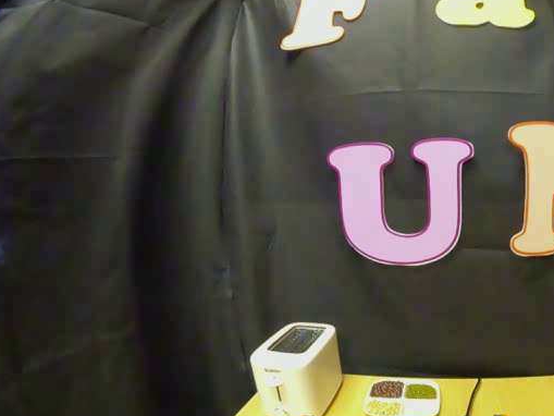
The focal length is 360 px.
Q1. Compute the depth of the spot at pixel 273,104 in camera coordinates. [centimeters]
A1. approximately 81.6cm

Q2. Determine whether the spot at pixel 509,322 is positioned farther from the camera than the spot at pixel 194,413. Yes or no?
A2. no

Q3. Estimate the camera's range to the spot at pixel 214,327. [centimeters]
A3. approximately 80.9cm

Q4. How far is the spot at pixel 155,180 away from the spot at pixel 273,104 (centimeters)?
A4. approximately 33.2cm

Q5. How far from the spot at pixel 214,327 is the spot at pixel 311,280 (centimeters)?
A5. approximately 28.3cm

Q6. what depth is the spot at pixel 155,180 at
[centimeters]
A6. approximately 74.2cm

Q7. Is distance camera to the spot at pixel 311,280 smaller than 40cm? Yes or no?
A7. no

